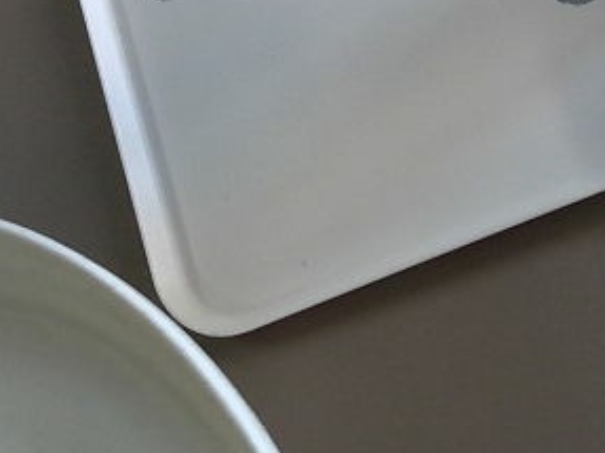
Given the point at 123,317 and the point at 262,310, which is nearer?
the point at 123,317

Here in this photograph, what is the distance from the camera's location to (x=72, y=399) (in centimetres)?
18.7

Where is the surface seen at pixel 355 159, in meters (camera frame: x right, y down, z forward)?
(0.021, -0.027, 0.393)

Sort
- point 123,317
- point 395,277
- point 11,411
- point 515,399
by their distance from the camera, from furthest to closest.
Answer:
point 395,277
point 515,399
point 11,411
point 123,317

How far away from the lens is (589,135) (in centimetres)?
35.8

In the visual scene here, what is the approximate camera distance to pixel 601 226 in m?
0.35

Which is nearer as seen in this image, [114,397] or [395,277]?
[114,397]

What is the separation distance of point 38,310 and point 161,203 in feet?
0.80

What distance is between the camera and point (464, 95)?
0.38 m

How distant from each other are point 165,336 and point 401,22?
0.26m

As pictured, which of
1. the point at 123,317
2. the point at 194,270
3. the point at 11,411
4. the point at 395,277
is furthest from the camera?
the point at 194,270

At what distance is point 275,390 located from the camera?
15.46 inches

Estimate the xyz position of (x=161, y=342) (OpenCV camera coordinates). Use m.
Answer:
(-0.024, 0.020, 0.167)

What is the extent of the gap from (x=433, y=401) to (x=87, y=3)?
239mm

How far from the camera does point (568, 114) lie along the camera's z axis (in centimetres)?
36.2

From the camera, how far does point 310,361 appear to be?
0.39 m

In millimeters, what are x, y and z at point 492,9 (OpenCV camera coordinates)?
(73, -84, 380)

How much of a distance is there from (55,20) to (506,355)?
0.27m

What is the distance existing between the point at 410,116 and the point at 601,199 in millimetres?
81

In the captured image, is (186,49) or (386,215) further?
(186,49)

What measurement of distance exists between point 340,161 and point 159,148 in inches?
3.42

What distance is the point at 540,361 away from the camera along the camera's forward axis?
13.91 inches

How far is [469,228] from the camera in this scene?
369 millimetres
